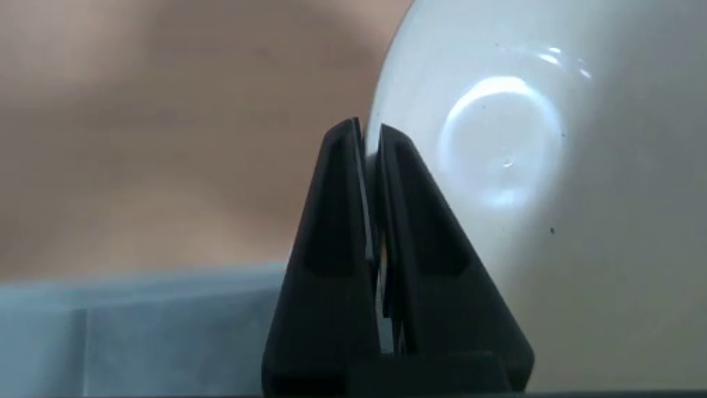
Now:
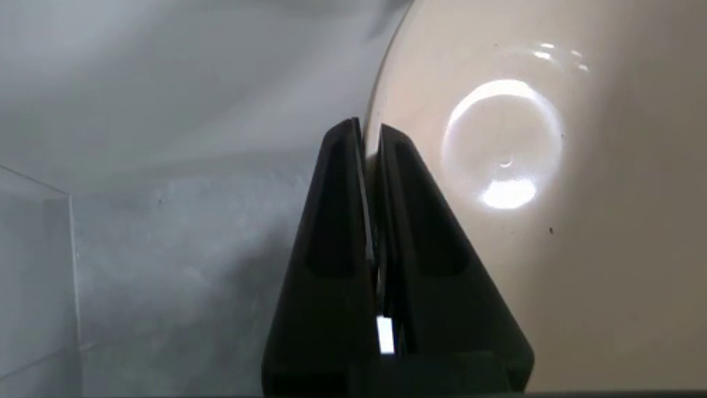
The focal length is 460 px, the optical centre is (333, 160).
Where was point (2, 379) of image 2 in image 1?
out of view
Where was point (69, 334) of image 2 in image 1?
out of view
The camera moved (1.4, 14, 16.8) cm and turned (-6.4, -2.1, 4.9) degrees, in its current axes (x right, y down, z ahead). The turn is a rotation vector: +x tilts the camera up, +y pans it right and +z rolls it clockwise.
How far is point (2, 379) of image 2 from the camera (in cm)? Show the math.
In image 1: out of view, so can't triangulate
Estimated depth: about 48.9 cm
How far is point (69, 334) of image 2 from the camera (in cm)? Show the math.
In image 1: out of view, so can't triangulate
Estimated depth: about 67.0 cm
